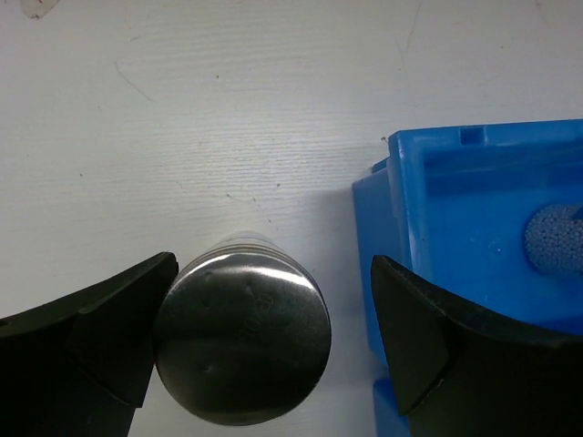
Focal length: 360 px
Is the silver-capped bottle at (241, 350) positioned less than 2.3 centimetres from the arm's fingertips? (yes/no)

No.

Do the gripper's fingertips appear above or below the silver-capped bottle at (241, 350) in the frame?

Above.

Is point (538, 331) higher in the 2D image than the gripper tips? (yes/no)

No.

